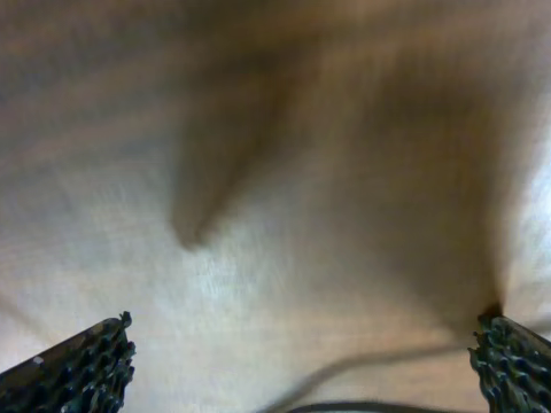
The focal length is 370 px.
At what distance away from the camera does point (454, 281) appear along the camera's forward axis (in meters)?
0.085

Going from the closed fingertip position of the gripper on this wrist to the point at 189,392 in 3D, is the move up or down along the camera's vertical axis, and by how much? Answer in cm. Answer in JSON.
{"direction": "down", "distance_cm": 4.1}

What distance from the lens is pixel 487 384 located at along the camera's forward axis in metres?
0.093

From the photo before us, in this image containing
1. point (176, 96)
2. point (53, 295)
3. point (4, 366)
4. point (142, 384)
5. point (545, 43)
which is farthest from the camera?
point (4, 366)

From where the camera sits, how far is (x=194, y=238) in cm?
9.9

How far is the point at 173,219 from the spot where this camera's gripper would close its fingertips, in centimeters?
4.6

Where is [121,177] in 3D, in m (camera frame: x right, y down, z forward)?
(-0.037, -0.007, 0.093)

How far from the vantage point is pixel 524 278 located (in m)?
0.079

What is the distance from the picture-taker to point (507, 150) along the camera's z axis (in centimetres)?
6.4

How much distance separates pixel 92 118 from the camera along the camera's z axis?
8.5 centimetres

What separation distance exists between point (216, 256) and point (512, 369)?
0.076 m

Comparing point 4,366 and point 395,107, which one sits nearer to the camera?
point 395,107

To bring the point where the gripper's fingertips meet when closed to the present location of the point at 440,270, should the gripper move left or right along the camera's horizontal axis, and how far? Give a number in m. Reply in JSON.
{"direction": "right", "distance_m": 0.030}

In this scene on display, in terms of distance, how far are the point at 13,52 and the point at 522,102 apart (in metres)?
0.099

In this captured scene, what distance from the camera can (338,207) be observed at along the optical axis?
0.081 m

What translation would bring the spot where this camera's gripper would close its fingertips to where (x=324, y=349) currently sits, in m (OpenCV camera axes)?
(0.007, 0.009, 0.018)

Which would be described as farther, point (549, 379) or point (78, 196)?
point (78, 196)

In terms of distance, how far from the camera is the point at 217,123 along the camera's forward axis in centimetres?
7.7

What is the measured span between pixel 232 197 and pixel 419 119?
4.4 centimetres

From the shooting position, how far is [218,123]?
0.077 meters

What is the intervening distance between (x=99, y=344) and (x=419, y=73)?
0.086m

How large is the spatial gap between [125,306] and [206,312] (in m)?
0.030

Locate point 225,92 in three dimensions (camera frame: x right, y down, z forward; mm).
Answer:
(-9, -22, 73)

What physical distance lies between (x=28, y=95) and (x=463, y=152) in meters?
0.093

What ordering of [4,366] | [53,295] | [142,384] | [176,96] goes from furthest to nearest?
1. [4,366]
2. [142,384]
3. [53,295]
4. [176,96]

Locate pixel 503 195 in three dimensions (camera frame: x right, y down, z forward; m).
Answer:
(0.045, -0.002, 0.069)

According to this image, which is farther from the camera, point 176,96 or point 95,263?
point 95,263
